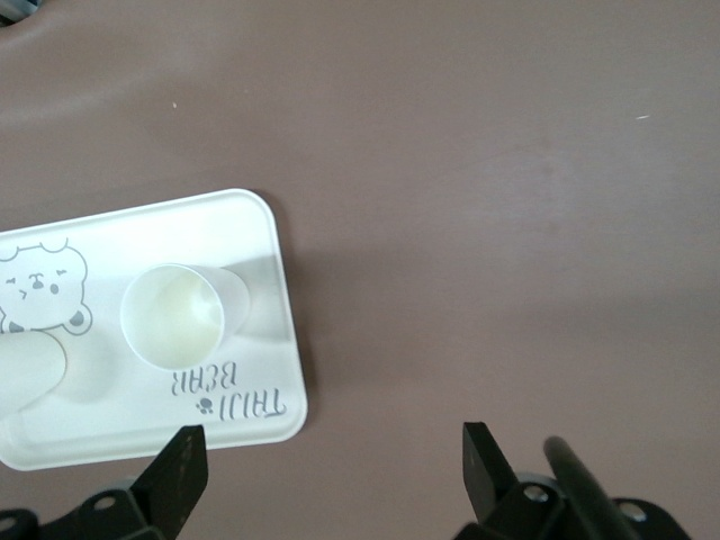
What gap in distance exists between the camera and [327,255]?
373mm

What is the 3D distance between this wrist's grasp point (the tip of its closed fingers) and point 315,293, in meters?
0.219

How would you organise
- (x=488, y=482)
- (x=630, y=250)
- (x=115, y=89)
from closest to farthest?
(x=488, y=482) → (x=630, y=250) → (x=115, y=89)

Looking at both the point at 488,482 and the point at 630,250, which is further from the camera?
the point at 630,250

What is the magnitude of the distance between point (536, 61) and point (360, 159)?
159 millimetres

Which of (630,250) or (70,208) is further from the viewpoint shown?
(70,208)

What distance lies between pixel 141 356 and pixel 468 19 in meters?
0.357

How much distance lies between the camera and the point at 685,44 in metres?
0.331

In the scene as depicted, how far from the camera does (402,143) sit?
35.9cm

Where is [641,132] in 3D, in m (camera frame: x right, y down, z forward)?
(0.219, -0.110, 0.339)

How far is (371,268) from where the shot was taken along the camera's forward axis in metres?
0.370

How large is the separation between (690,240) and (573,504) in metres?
0.328

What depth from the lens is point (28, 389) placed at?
1.189ft

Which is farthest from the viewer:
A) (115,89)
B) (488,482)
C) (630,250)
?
(115,89)

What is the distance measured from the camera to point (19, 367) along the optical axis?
0.355 m

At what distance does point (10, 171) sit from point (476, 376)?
1.501 ft

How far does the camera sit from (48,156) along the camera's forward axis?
1.283 feet

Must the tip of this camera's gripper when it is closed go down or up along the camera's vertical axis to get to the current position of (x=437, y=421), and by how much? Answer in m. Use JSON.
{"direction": "down", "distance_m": 0.069}

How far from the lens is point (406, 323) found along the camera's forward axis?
14.58 inches

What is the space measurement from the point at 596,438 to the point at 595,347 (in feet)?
0.255

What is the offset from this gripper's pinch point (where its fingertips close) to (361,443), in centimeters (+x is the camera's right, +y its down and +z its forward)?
(1.0, 9.2, 21.9)

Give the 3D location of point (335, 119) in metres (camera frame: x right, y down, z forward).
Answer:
(-0.022, -0.127, 0.362)

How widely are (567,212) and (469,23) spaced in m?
0.171

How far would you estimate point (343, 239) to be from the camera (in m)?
0.370

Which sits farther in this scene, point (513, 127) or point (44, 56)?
point (44, 56)

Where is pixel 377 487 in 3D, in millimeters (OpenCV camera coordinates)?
(13, 191, 384)

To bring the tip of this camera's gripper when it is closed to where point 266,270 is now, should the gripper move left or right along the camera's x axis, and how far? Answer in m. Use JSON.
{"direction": "left", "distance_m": 0.073}
